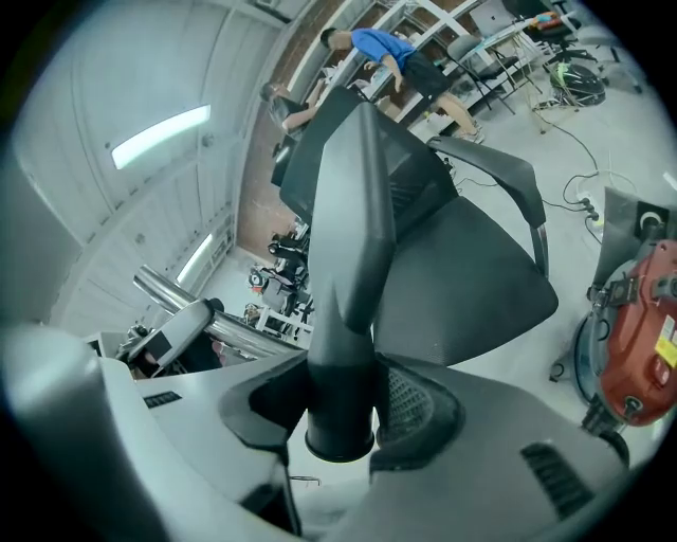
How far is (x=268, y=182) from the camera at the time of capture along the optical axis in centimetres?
314.0

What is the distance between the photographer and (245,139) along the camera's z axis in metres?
2.32

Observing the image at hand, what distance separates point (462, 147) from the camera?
0.23m

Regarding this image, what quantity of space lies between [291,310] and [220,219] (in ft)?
11.57

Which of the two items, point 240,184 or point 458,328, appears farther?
point 240,184

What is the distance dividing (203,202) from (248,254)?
9.386 ft

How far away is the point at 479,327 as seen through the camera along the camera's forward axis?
0.28 m

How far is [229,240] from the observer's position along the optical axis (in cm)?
483.2

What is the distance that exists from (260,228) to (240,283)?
2057 millimetres

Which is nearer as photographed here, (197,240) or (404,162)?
(404,162)

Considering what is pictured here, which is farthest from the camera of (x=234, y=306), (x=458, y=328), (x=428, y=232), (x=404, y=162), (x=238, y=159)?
(x=234, y=306)

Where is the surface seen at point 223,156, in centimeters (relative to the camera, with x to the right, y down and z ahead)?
(-245.7, -245.2, 239.7)

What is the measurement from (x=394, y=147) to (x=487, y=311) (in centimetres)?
49.6

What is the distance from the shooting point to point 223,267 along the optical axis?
478.4cm

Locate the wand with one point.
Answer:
(175,294)

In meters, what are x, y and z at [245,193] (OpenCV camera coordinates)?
(-2.456, -2.073, 3.447)

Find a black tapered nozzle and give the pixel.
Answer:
[354,254]

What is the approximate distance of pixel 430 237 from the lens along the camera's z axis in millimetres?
508

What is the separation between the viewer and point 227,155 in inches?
98.49
